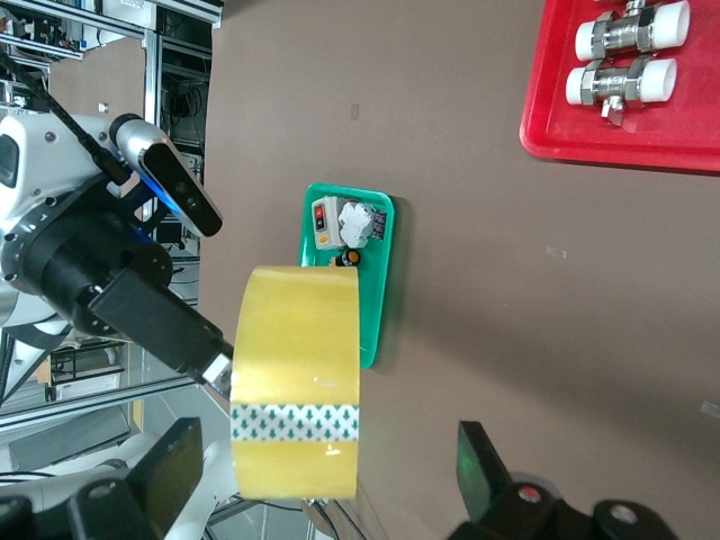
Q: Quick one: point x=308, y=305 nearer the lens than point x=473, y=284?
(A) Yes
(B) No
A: (A) Yes
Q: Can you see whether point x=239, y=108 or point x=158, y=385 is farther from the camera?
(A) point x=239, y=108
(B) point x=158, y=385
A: (B) point x=158, y=385
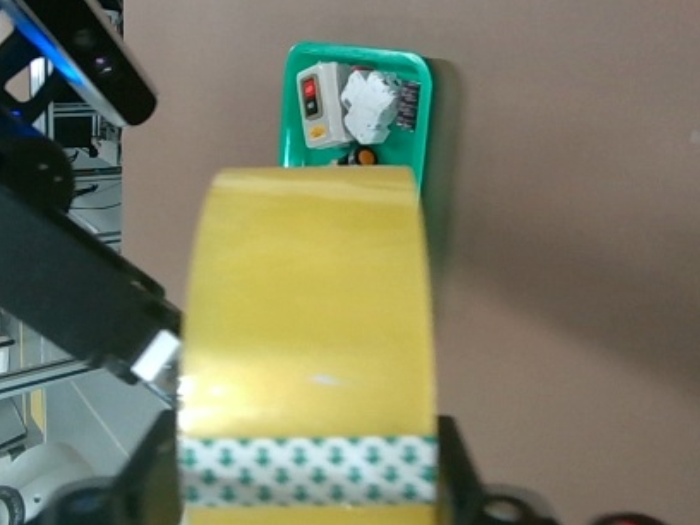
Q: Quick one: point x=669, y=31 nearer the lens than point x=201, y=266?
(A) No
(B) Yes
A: (A) No
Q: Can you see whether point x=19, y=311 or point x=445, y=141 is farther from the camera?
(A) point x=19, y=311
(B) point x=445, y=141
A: (B) point x=445, y=141
